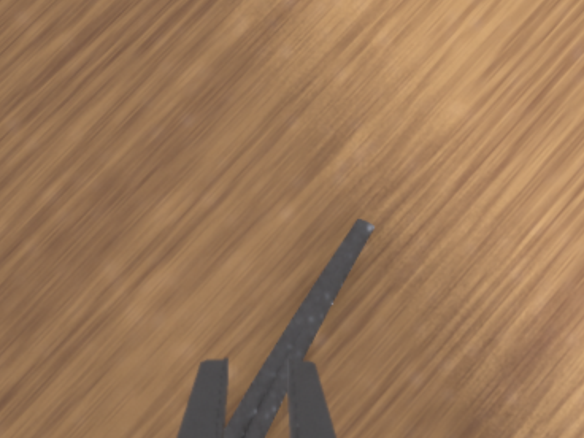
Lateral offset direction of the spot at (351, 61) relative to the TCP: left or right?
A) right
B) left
A) right
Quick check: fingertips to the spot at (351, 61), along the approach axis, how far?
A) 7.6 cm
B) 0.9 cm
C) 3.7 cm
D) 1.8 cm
A) 7.6 cm
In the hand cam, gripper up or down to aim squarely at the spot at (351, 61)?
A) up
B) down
A) up
